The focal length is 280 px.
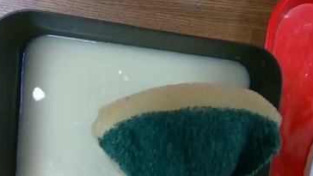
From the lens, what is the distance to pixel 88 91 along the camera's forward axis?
0.22 meters

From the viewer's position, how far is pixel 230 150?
0.07m

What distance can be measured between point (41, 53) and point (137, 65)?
2.62 inches

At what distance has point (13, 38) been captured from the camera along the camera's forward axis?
0.626 ft

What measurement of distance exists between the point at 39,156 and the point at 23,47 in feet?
0.26

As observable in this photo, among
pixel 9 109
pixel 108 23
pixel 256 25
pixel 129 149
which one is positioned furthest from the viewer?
pixel 256 25

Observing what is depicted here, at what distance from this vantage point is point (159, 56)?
0.22 metres

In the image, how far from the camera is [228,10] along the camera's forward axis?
0.23 m

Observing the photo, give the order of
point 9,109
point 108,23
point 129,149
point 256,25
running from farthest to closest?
1. point 256,25
2. point 9,109
3. point 108,23
4. point 129,149

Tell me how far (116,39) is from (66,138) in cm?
8.2

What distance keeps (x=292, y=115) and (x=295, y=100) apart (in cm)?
1.3

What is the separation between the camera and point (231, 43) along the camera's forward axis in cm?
18.5

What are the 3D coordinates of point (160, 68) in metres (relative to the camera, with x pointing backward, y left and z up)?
(-0.219, -0.004, 0.015)

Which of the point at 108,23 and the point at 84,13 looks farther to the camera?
the point at 84,13

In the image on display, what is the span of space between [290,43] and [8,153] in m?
0.23

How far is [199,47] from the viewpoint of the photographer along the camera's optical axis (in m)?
0.20

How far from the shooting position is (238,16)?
22.8cm

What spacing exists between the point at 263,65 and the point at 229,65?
0.102 ft

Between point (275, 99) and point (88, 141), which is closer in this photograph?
point (275, 99)

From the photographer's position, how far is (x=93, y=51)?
215 millimetres

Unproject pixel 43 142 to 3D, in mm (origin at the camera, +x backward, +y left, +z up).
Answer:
(-214, 82, -40)

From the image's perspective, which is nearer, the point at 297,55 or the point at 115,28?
the point at 115,28

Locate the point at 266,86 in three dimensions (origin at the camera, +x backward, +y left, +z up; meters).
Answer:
(-0.199, -0.082, 0.002)
